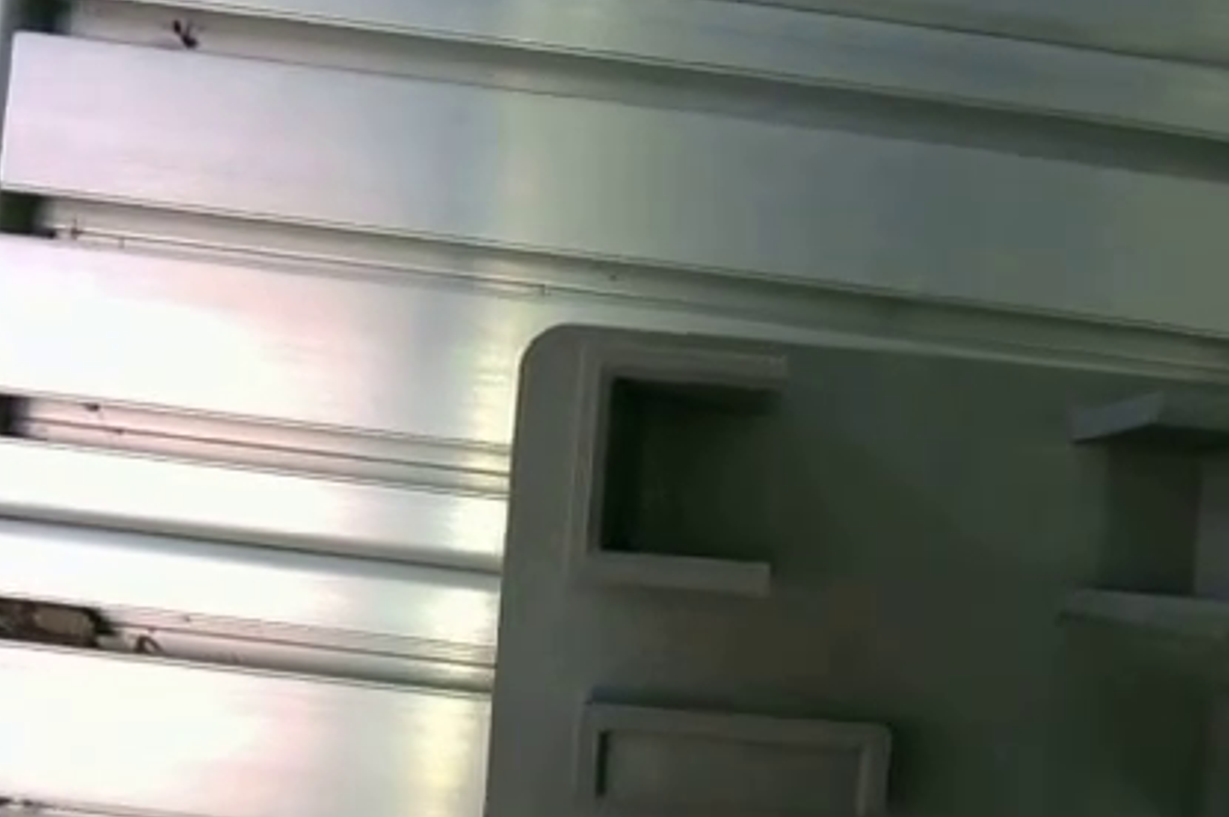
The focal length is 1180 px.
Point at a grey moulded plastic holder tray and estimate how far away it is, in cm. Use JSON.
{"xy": [1224, 489], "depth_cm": 21.7}
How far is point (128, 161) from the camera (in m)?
0.228
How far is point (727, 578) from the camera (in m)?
0.189
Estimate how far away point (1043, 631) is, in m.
0.228
